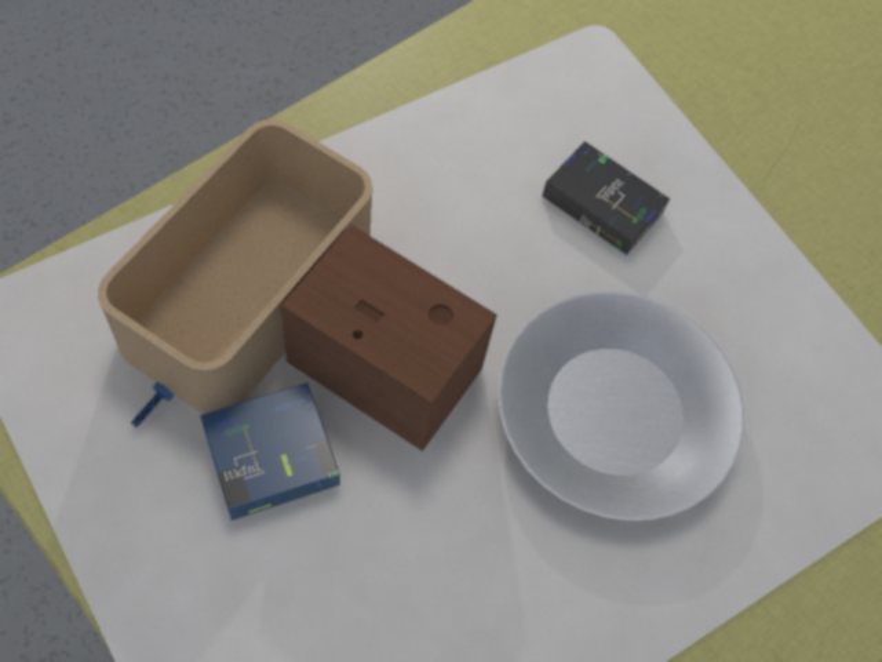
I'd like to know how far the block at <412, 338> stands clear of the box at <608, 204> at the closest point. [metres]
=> 0.138
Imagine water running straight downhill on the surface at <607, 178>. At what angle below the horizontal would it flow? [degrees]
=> 0
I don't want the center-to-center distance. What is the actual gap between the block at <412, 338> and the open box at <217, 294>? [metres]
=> 0.005
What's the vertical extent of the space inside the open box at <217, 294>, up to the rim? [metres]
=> 0.064
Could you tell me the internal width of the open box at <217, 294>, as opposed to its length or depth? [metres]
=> 0.086
